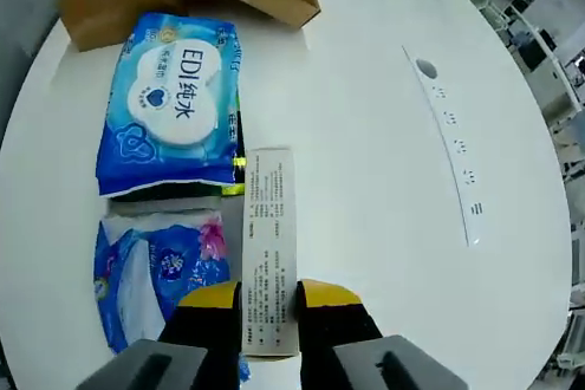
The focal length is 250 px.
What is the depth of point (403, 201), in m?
0.22
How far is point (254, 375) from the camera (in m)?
0.15
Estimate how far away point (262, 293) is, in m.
0.11
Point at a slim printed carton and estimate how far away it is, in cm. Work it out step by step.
Position in the image: (271, 248)
Opposite edges: (242, 253), (295, 252)
Span in pixels = √((295 - 242)² + (253 - 252)²) = 53 px
True span ≈ 2.6 cm
Distance = focal length · true span / span in pixels = 250 · 2.6 / 53 = 12.3 cm
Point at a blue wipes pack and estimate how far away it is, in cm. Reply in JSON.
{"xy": [174, 106], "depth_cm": 17.3}
